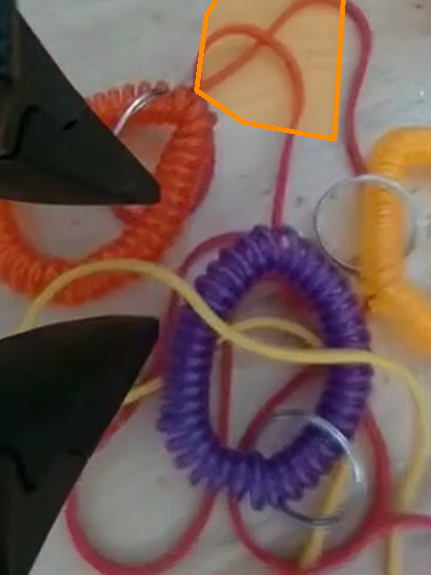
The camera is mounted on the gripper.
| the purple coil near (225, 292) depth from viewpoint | 12.3 centimetres |
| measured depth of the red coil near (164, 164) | 12.9 centimetres |
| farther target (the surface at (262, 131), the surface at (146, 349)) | The surface at (262, 131) |
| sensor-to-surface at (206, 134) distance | 13.1 centimetres |
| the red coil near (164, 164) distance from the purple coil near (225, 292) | 3.3 centimetres |
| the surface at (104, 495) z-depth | 12.8 centimetres |
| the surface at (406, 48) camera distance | 14.5 centimetres |
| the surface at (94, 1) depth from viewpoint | 14.1 centimetres |
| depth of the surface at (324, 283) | 12.6 centimetres |
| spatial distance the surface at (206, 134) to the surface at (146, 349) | 5.5 centimetres |
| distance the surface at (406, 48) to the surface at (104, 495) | 13.2 centimetres |
